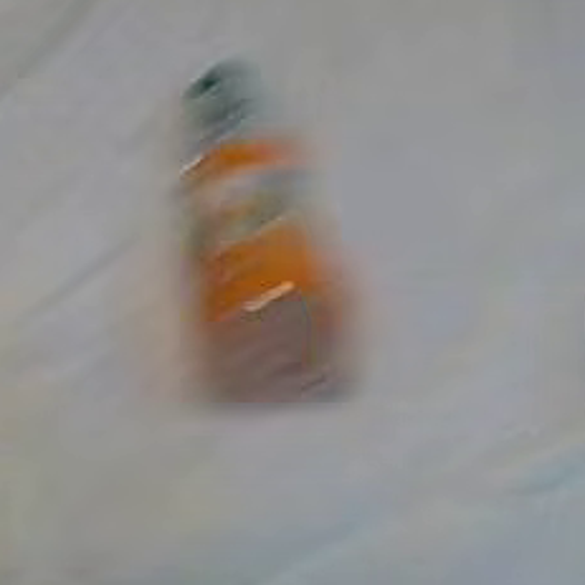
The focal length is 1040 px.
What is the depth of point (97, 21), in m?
0.628
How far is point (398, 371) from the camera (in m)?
0.385
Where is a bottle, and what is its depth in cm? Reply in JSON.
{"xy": [254, 246], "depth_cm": 37.6}
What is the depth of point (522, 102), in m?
0.525
